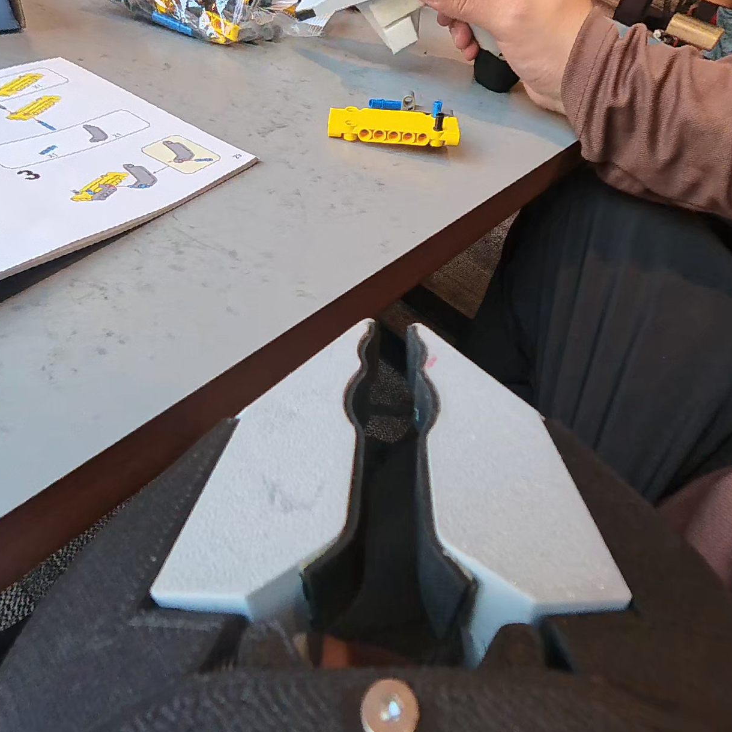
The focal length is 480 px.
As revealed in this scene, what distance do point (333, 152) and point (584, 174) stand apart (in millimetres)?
219

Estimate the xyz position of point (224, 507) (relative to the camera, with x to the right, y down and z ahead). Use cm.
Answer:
(-2.2, 2.3, 7.8)

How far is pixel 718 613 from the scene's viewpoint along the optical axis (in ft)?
0.195

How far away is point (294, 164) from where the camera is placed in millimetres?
248

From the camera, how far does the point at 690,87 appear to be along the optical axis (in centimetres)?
28.5

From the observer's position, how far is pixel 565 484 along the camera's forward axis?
7.9 cm

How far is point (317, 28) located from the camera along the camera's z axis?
351 mm

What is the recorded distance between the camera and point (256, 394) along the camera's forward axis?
0.590 feet

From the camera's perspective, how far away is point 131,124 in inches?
9.47

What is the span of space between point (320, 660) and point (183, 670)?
0.142m

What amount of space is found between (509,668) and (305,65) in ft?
1.189

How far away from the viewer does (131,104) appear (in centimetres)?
25.1

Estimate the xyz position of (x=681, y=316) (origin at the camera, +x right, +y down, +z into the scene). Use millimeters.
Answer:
(206, -32, 304)

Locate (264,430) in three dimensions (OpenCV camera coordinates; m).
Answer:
(-0.019, 0.012, 0.094)

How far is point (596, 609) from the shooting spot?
61mm
